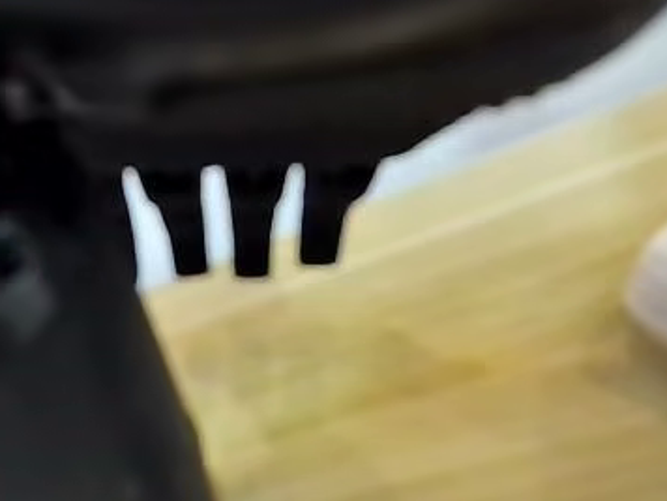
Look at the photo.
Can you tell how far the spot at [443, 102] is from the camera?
Maybe 6.6 cm.
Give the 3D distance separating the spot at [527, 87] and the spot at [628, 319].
That's roughly 11.7 cm.
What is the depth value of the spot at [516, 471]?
Maybe 11.7 cm.
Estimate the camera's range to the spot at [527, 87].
That's 6.7 cm.
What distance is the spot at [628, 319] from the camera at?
16.3 cm from the camera.
